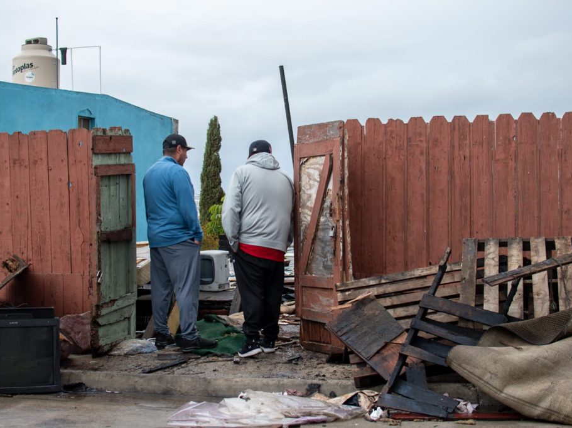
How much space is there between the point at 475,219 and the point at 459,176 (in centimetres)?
46

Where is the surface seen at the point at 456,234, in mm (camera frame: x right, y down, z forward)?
(1697, 200, 6933)

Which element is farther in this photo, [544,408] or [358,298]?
[358,298]

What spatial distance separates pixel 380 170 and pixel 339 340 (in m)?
1.84

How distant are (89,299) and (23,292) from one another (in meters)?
1.03

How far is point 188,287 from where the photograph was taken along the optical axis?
6945 mm

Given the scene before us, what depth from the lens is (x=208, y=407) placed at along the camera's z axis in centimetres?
538

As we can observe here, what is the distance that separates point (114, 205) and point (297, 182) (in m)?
1.94

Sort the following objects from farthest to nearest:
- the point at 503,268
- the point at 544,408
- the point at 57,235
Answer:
1. the point at 57,235
2. the point at 503,268
3. the point at 544,408

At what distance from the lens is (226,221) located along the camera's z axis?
6.71m

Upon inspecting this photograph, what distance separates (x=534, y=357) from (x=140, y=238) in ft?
54.0

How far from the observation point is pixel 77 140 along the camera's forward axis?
23.1ft

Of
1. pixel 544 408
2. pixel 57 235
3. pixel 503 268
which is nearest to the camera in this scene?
pixel 544 408

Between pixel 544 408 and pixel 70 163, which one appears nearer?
pixel 544 408

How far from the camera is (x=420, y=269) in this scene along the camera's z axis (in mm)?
6357

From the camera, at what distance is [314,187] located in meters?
7.06

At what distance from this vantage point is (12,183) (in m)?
7.49

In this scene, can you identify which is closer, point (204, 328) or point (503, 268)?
point (503, 268)

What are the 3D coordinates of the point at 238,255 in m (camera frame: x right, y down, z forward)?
(-0.46, 0.40, 6.76)

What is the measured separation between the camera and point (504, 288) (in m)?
6.05

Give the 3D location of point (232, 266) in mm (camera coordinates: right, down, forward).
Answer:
(-1291, 1260, 16531)

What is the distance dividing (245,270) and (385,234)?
1536mm

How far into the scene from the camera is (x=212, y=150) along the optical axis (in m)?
28.2
